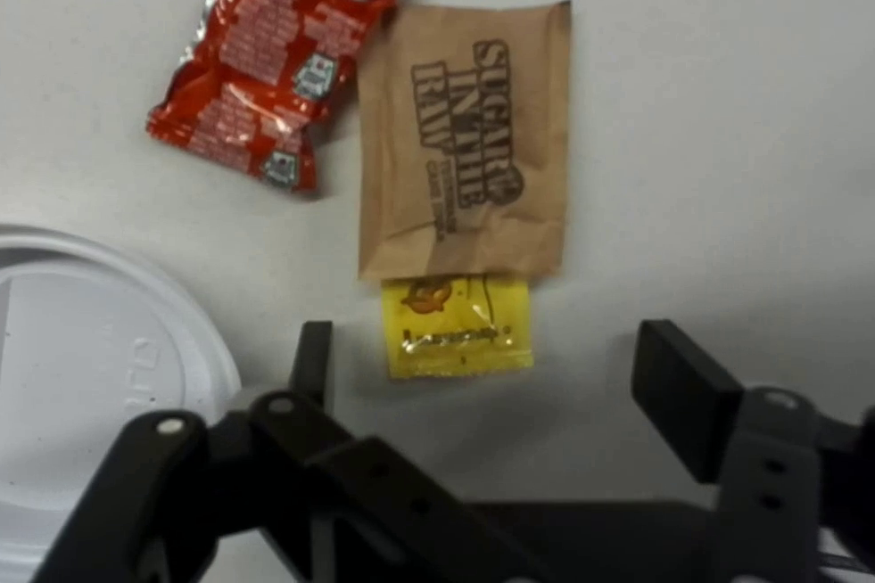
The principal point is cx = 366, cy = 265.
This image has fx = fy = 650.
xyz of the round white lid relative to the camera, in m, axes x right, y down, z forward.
(-0.086, 0.017, 0.154)

